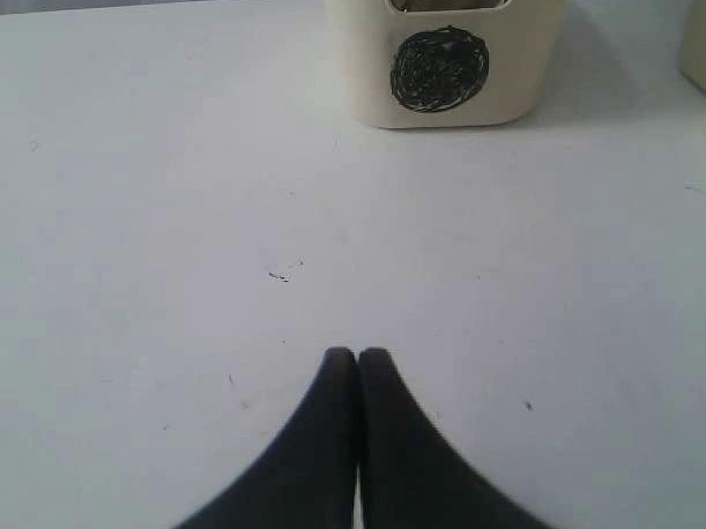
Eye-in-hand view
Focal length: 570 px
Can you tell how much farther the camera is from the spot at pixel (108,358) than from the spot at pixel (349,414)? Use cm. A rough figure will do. It's 18 cm farther away.
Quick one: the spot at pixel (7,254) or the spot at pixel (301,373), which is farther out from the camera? I think the spot at pixel (7,254).
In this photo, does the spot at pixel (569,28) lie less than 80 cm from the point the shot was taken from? Yes.
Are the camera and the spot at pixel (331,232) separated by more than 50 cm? No.
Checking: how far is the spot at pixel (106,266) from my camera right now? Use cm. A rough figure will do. 32 cm or so.
